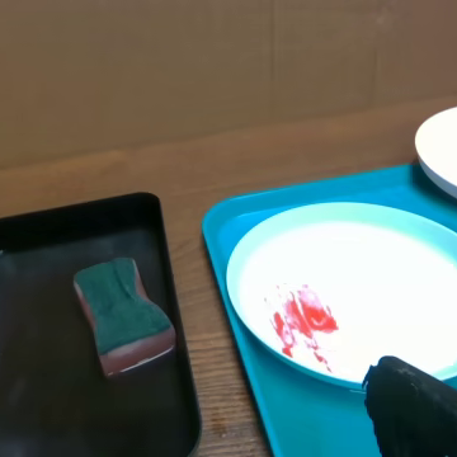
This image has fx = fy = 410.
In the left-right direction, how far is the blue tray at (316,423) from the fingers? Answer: right by 9 cm
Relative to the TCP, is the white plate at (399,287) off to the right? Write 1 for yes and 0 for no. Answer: 1
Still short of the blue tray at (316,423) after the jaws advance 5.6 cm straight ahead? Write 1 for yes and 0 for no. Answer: 1
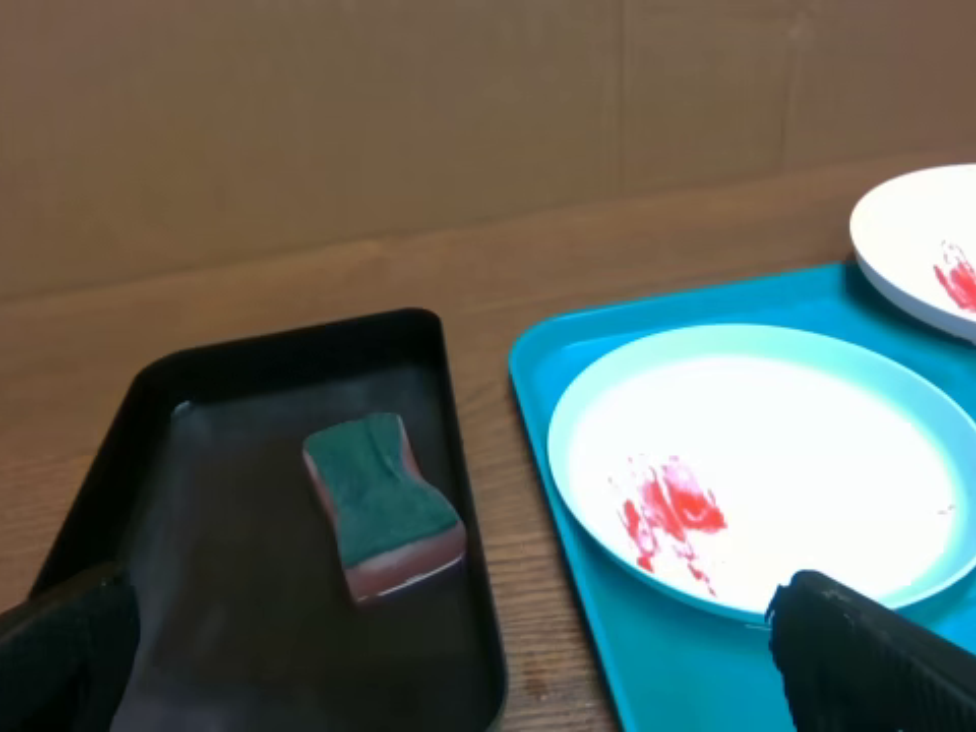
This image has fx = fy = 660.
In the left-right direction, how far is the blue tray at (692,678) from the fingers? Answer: right by 9 cm
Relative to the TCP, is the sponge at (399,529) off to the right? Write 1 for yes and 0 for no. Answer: 0
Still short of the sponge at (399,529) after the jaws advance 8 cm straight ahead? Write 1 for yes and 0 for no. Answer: 1
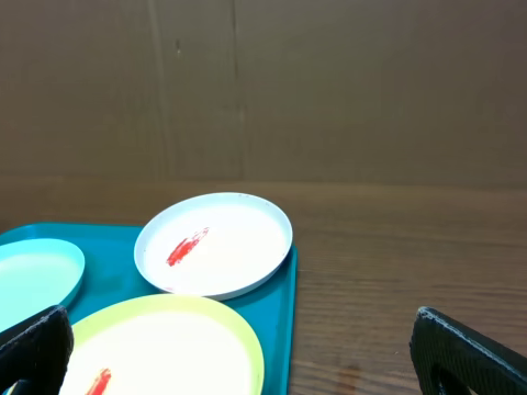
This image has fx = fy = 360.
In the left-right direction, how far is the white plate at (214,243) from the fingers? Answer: left by 3 cm
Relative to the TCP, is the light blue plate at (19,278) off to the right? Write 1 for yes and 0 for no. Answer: 0
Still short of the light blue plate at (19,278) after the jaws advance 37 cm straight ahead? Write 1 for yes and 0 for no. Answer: 0
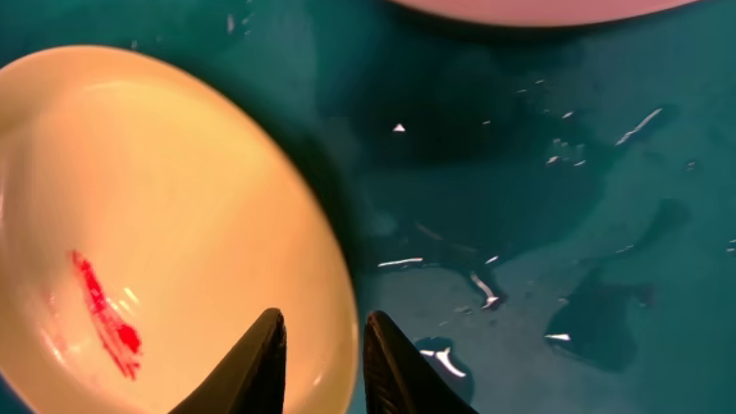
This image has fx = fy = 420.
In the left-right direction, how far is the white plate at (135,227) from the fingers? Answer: left by 8 cm
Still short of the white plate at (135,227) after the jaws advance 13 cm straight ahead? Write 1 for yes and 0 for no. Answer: 0
